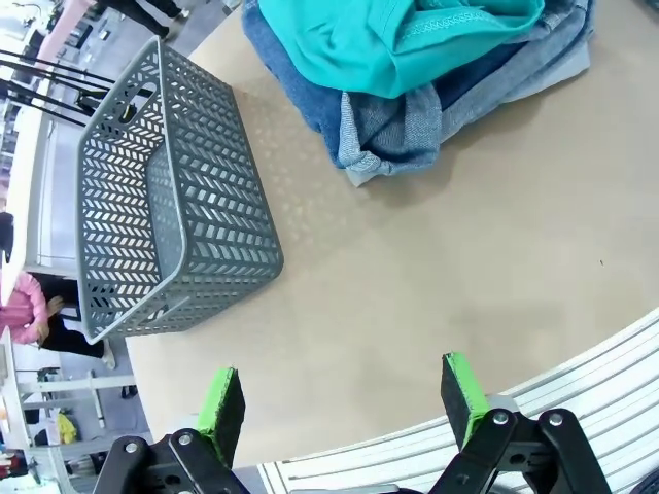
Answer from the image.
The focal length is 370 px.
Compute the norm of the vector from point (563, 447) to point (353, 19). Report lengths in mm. 236 millimetres
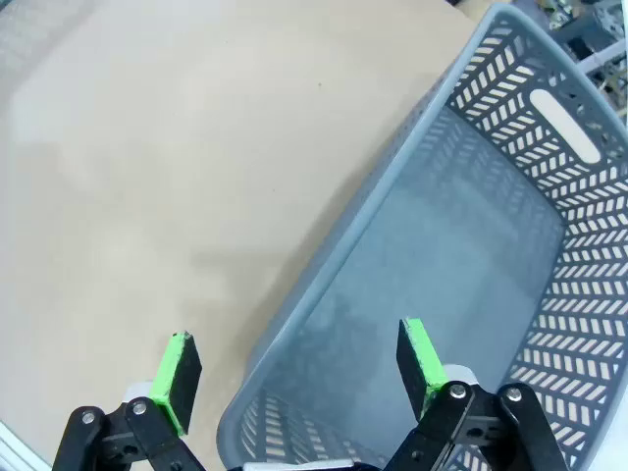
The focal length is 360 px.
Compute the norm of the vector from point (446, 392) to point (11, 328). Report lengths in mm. 299 millimetres
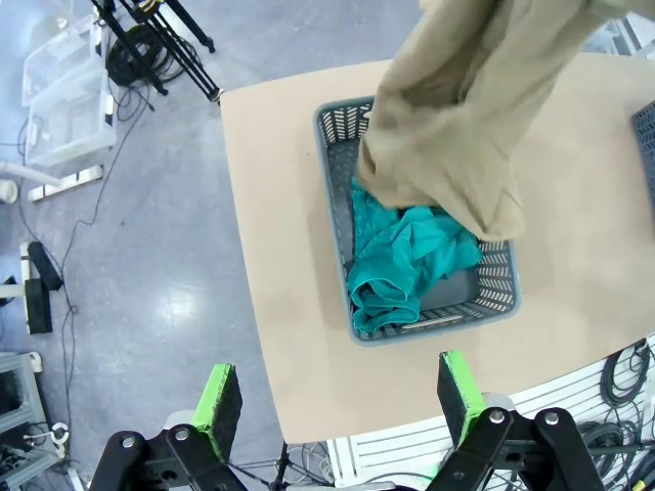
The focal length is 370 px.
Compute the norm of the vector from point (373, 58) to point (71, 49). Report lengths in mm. 1662 millimetres
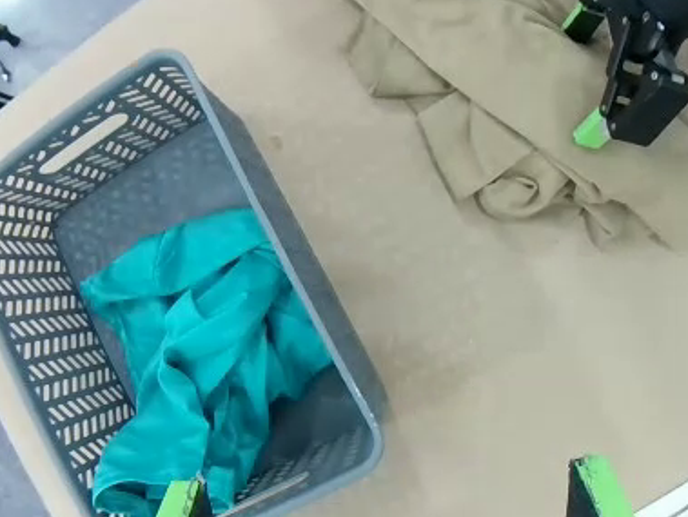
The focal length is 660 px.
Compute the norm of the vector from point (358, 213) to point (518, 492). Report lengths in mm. 257 millimetres
